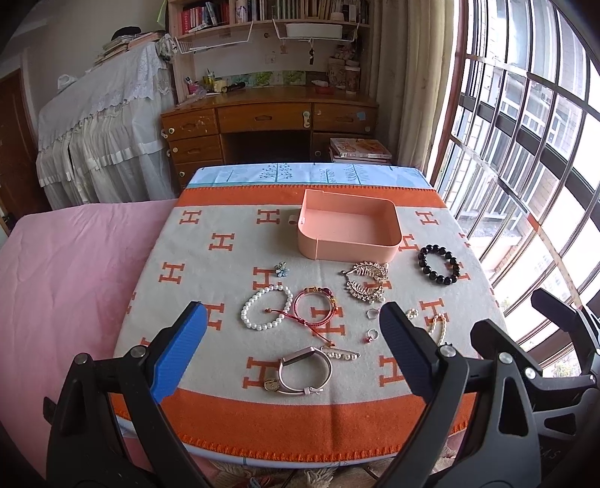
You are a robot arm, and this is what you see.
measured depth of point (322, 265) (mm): 381
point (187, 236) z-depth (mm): 434
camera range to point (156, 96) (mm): 1046
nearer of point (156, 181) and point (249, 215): point (249, 215)
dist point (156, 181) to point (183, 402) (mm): 1380
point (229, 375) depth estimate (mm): 254
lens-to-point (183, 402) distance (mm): 220
